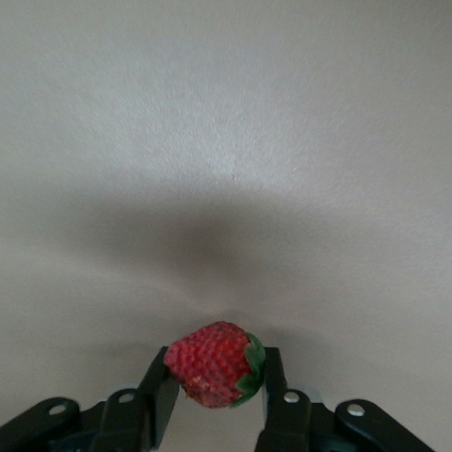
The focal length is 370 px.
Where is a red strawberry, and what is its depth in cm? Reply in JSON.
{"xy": [216, 363], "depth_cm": 13.6}
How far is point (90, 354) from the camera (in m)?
0.167
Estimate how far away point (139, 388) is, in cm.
12.4
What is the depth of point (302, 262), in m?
0.169
